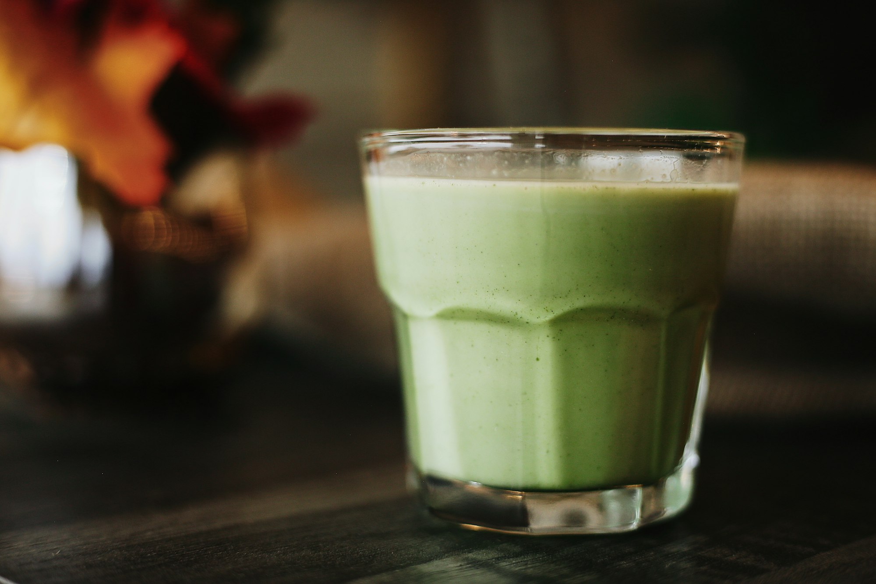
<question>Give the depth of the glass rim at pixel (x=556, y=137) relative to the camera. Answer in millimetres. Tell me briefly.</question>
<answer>Measured from the camera, the glass rim at pixel (x=556, y=137) is 265 mm away.</answer>
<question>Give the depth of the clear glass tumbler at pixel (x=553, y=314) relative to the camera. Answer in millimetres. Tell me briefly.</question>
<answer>Measured from the camera, the clear glass tumbler at pixel (x=553, y=314) is 274 mm away.</answer>
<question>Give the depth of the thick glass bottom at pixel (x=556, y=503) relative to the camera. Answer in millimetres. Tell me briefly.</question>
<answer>Measured from the camera, the thick glass bottom at pixel (x=556, y=503) is 278 mm away.</answer>
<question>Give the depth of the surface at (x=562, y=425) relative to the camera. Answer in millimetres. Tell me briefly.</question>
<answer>Measured from the camera, the surface at (x=562, y=425) is 280 mm away.</answer>
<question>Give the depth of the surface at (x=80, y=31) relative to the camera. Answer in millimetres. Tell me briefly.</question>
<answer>Measured from the camera, the surface at (x=80, y=31) is 341 mm away.</answer>
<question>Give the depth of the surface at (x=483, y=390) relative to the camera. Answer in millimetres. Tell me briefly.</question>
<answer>Measured from the camera, the surface at (x=483, y=390) is 283 mm away.</answer>
